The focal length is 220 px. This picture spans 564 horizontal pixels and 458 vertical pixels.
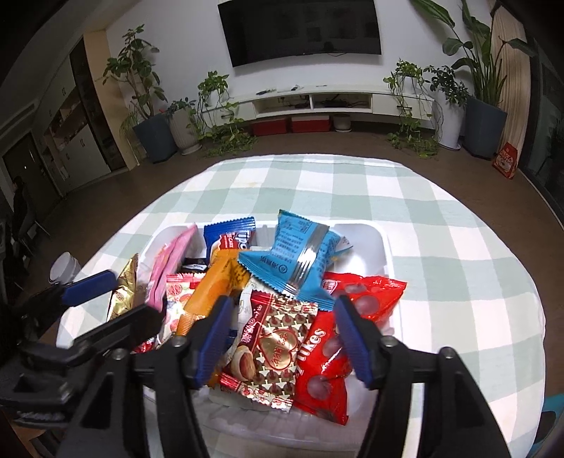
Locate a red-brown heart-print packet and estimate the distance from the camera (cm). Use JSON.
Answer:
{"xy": [275, 349], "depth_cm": 11.8}

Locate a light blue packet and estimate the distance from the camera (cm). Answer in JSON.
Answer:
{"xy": [300, 261], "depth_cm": 15.0}

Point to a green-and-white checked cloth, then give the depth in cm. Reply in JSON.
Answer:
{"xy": [441, 247], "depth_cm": 20.0}

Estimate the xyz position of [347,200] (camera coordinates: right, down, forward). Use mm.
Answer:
(89, -60, 282)

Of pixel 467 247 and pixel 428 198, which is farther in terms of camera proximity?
pixel 428 198

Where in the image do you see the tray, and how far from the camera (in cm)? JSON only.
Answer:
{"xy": [384, 247], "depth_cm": 18.1}

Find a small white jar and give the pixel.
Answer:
[65, 268]

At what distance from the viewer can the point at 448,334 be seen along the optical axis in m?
0.138

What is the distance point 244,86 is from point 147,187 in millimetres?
1347

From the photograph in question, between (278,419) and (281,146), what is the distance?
1803mm

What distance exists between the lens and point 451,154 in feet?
4.160

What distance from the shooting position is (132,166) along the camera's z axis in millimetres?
2272

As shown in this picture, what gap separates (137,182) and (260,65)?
172.1 cm

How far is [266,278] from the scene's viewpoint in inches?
5.97

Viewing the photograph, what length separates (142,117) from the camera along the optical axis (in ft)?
5.902

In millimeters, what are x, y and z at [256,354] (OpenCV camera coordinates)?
(-15, 65, 116)

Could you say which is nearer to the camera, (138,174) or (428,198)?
(428,198)

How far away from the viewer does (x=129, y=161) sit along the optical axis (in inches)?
86.97

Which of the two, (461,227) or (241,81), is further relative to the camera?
(241,81)

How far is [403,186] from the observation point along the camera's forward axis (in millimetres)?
282

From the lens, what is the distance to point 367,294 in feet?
0.473

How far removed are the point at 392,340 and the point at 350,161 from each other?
1.088 ft

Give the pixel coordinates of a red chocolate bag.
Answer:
(336, 339)
